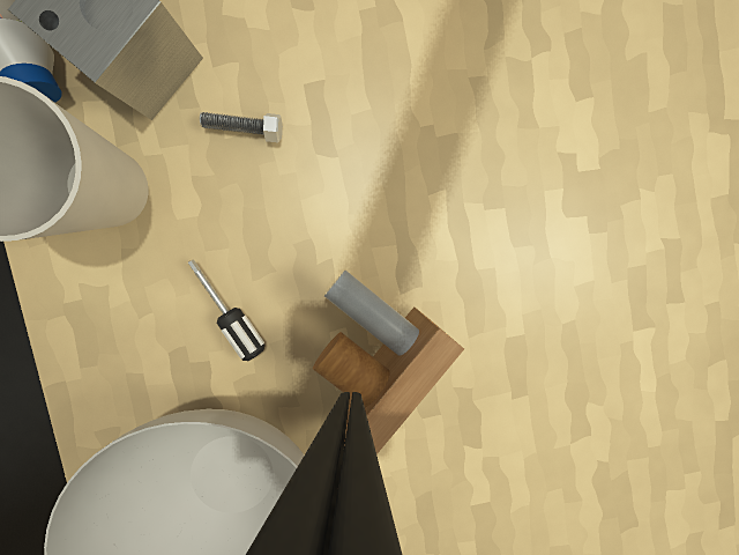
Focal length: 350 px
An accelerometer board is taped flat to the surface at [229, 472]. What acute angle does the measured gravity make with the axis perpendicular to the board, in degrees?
about 0 deg

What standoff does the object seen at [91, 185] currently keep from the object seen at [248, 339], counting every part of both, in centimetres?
about 5.5 cm

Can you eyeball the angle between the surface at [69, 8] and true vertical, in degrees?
about 90 deg

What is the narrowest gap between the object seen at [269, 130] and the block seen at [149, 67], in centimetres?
about 3.0 cm

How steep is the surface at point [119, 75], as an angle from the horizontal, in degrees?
about 90 deg

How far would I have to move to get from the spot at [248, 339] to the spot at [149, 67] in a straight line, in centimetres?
about 20.5 cm

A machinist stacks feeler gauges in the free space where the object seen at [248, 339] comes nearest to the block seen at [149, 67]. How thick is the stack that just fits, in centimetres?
about 11.5 cm

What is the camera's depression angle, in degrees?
about 84 deg

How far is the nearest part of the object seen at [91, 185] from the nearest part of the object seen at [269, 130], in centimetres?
about 5.8 cm

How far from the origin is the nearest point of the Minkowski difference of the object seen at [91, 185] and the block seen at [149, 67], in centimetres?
about 2.4 cm

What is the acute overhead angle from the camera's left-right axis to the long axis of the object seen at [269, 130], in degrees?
about 5 deg

